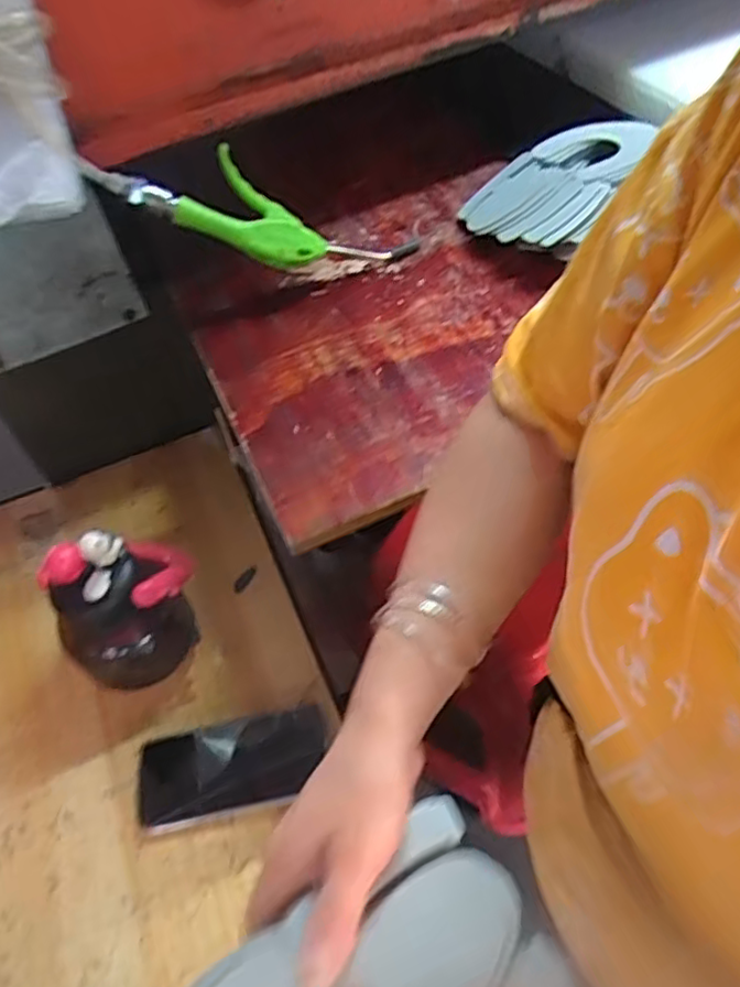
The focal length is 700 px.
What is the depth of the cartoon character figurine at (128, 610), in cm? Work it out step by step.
Edge pixels: (38, 576), (191, 576)
Physical span across the line of sight ≈ 13.5 cm
Apparent span = 191 - 38 = 153 px
Depth = focal length · physical span / apparent span = 700 · 13.5 / 153 = 61.8 cm
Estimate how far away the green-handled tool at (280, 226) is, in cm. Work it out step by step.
Edge pixels: (127, 195), (418, 249)
Physical span across the line of sight ≈ 26.6 cm
Apparent span = √((418 - 127)² + (249 - 195)²) = 296 px
Depth = focal length · physical span / apparent span = 700 · 26.6 / 296 = 62.9 cm
